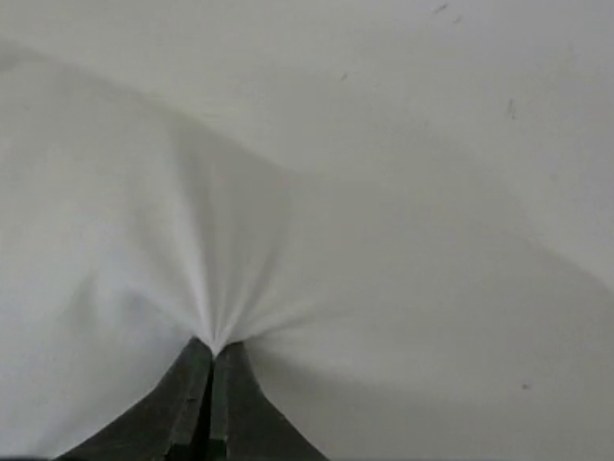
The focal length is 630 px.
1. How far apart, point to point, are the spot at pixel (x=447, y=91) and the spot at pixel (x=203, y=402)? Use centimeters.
37.8 cm
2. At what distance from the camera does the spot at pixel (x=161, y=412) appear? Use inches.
3.6 in
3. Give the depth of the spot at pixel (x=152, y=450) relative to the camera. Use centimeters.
7.7 cm
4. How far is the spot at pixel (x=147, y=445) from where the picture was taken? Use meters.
0.079 m
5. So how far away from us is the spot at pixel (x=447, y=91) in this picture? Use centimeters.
44.0 cm
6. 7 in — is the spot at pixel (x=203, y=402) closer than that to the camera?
yes
